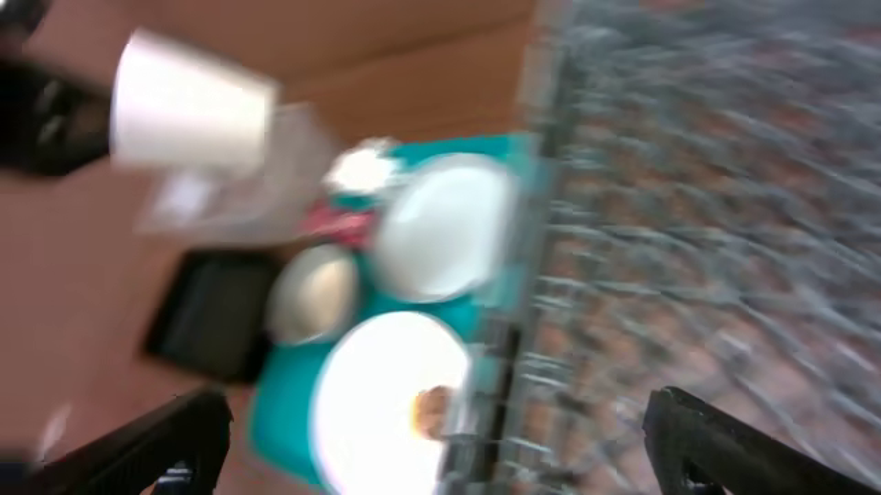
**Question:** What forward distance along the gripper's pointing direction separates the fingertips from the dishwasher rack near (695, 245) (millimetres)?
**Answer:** I'd say 258 millimetres.

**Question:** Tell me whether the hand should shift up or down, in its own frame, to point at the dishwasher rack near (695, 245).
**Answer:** Move down.

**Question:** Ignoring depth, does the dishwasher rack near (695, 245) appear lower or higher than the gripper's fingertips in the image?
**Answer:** The dishwasher rack near (695, 245) is higher in the image.

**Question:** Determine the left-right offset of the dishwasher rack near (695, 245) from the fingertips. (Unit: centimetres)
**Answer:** Estimate: 20.9 centimetres to the right.

